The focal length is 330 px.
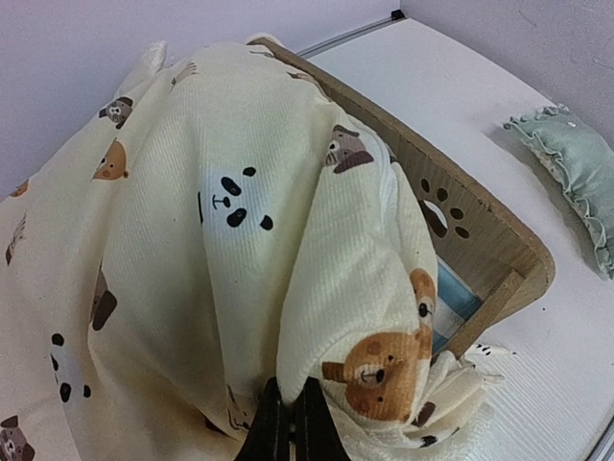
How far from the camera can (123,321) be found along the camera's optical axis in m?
0.117

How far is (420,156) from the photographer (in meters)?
0.220

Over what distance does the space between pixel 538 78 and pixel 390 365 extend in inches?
26.04

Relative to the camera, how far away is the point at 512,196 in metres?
0.359

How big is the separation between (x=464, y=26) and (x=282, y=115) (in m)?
0.650

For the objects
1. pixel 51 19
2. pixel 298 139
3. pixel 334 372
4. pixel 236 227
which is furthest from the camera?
pixel 51 19

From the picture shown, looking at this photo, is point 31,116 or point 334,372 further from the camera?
point 31,116

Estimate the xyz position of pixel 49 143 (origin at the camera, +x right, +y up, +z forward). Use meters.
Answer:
(-0.394, 0.130, 0.404)

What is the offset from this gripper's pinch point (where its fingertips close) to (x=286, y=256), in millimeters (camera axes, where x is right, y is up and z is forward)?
(-3, 42, 17)

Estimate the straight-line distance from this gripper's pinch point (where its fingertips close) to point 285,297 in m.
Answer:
0.032

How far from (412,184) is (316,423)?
0.205m

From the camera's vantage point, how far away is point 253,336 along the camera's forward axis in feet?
0.324

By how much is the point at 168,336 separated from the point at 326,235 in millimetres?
76

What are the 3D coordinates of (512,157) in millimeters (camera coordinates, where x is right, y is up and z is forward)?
(306, 97, 389)

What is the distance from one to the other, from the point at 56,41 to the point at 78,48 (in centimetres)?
3.6

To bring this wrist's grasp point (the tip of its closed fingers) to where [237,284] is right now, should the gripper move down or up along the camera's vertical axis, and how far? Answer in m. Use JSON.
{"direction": "up", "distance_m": 0.033}

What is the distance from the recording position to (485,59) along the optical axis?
1.677ft

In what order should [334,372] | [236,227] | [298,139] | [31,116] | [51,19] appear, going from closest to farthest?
[334,372]
[236,227]
[298,139]
[51,19]
[31,116]

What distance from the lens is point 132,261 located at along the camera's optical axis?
4.72 inches

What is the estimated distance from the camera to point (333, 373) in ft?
0.267

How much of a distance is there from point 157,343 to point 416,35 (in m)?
0.696

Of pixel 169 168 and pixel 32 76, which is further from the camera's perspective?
pixel 32 76

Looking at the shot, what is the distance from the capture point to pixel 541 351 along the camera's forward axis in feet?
0.864

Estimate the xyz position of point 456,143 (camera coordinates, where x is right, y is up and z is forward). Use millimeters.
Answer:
(222, 114, 411)

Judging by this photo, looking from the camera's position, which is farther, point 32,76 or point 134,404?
point 32,76

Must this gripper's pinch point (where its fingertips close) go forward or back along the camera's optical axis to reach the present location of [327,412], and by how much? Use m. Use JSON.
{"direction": "back", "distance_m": 0.021}

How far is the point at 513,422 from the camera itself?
0.235 meters
